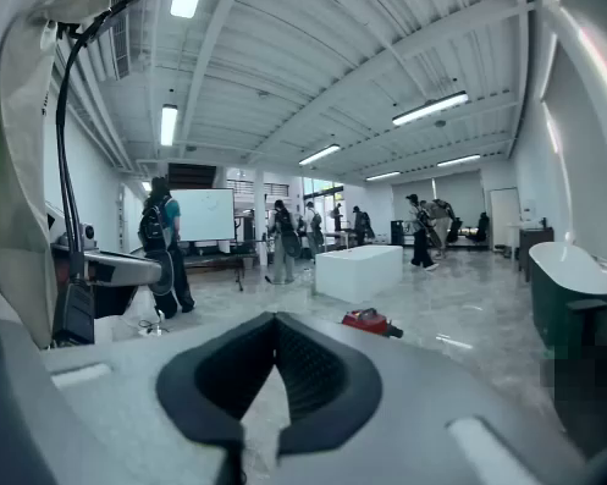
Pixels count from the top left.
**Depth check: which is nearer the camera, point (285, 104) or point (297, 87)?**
Point (297, 87).

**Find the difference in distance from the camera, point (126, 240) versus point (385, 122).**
Roughly 53 centimeters.

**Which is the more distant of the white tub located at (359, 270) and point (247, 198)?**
Point (247, 198).

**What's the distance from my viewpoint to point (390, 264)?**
Roughly 287 centimeters.

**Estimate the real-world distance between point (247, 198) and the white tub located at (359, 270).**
Roughly 394 centimeters.

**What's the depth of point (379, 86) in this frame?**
Roughly 205 centimeters.

